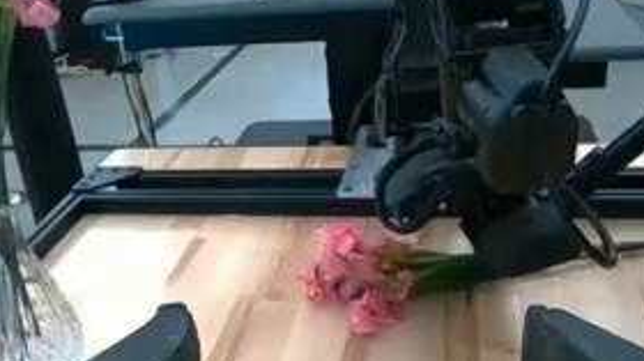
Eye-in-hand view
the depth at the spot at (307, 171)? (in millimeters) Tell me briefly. From the lens, the spot at (307, 171) is about 818 millimeters away.
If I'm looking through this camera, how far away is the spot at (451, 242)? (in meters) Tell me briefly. The spot at (451, 242) is at a depth of 0.677 meters.
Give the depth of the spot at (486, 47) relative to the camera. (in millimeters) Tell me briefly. Along the camera's viewing axis, the spot at (486, 47) is 481 millimeters out.
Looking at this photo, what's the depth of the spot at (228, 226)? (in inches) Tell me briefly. From the lens, the spot at (228, 226) is about 29.5 inches away.
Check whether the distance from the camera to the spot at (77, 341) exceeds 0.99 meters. no
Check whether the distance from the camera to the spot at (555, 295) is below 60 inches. yes
